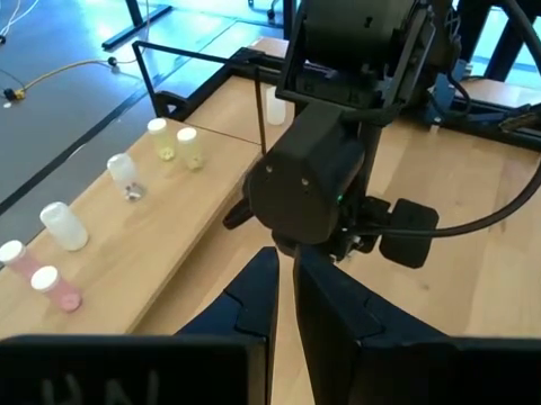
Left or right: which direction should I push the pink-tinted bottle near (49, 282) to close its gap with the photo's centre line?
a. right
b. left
a
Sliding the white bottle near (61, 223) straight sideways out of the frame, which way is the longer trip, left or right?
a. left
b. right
b
